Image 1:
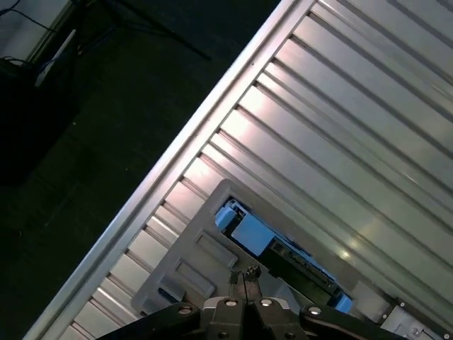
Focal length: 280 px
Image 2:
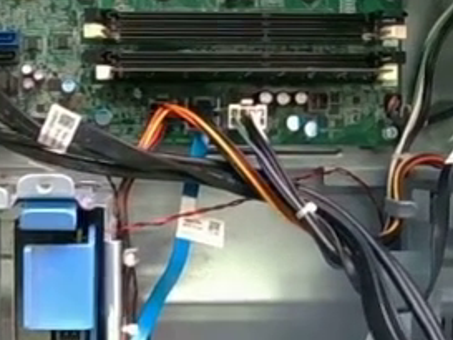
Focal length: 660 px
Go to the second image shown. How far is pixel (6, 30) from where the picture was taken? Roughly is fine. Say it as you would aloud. thirteen inches
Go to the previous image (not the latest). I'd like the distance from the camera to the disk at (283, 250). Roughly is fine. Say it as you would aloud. eight inches
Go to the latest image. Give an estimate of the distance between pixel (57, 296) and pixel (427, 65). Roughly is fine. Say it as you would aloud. nine inches
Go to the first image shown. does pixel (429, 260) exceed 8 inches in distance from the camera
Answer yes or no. yes
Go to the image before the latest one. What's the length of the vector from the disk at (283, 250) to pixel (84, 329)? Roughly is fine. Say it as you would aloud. twelve inches
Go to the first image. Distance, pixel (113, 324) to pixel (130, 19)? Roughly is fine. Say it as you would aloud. forty-six inches
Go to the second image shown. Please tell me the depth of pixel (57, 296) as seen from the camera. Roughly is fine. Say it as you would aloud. eight inches
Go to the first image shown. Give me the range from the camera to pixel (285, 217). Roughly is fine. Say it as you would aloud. fourteen inches
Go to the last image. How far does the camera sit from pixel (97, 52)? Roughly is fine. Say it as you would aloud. thirteen inches
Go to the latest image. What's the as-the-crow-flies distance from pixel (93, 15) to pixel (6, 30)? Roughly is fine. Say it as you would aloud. two inches
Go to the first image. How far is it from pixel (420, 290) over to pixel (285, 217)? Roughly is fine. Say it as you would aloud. eight inches
